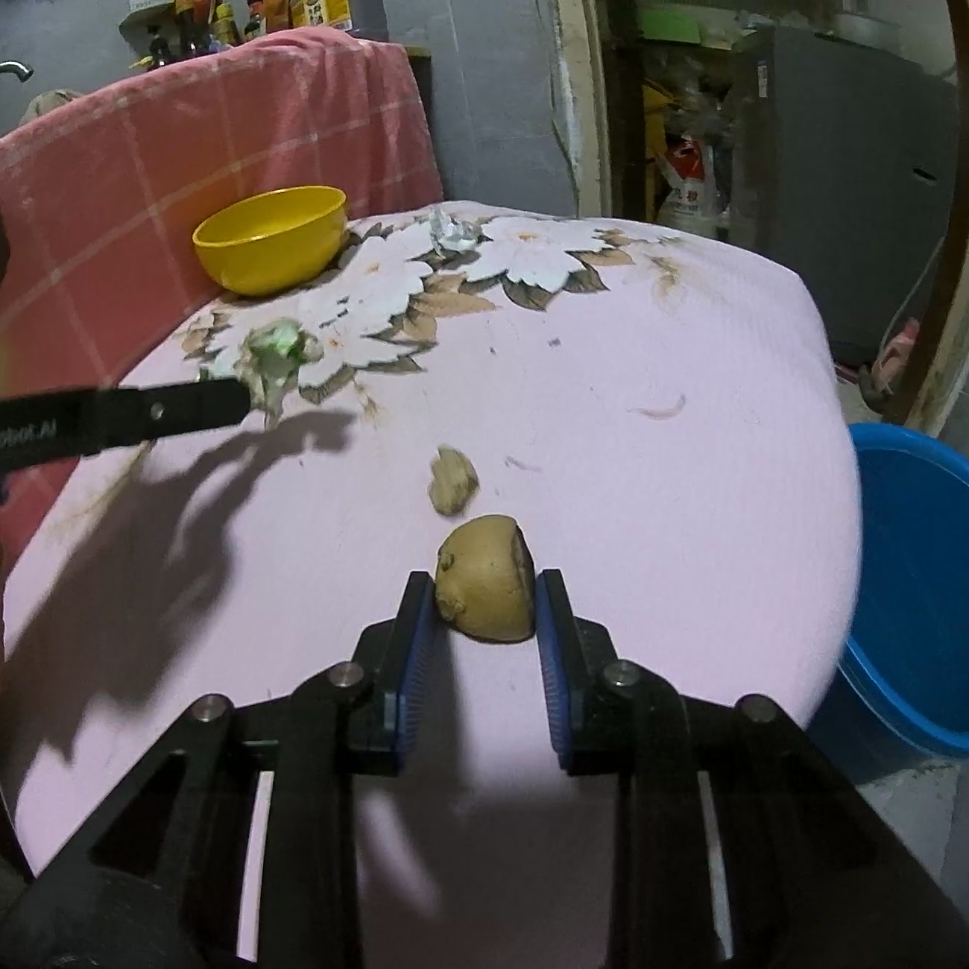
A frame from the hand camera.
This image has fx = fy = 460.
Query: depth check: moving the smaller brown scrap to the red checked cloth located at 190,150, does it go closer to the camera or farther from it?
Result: Farther.
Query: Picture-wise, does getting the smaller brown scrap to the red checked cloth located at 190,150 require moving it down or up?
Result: Up.
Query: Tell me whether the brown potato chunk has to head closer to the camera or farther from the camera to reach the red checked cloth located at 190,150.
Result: Farther.
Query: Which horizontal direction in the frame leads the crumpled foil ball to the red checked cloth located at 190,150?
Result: Left.
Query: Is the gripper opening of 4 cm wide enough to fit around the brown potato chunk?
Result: Yes.
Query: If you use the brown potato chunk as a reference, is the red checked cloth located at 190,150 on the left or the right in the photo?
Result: Left.
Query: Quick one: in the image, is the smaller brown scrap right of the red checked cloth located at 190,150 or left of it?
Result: Right.
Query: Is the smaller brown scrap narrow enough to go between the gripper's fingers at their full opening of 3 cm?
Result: Yes.
